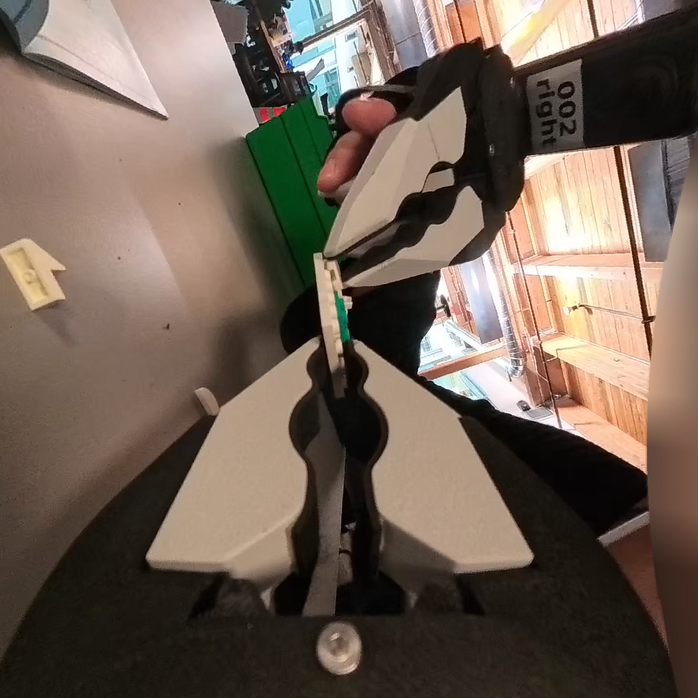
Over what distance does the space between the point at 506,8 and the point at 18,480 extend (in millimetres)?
6307

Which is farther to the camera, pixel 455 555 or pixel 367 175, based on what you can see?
pixel 367 175

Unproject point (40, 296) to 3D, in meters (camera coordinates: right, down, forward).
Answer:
(-0.081, -0.013, 0.102)

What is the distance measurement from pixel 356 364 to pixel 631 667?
91 mm

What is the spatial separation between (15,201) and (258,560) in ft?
0.391

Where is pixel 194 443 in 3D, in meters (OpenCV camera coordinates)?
(-0.035, 0.022, 0.085)

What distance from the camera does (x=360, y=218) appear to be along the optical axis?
0.149 m

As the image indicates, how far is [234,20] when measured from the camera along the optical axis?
12.157ft

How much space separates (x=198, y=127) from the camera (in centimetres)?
32.3

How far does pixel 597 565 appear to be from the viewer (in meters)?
0.062

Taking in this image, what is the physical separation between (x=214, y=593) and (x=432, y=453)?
5.0cm

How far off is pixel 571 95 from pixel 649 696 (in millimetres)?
241

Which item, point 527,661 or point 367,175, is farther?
point 367,175

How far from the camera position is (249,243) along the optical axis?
13.46 inches

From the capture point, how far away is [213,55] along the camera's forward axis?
1.634 feet

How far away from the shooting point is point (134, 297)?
0.148m

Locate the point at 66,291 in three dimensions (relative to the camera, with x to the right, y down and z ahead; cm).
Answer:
(-8.4, -1.6, 11.6)

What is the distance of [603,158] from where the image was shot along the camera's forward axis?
3799mm

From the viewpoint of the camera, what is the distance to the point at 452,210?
18.7cm

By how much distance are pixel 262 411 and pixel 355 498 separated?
0.308 meters
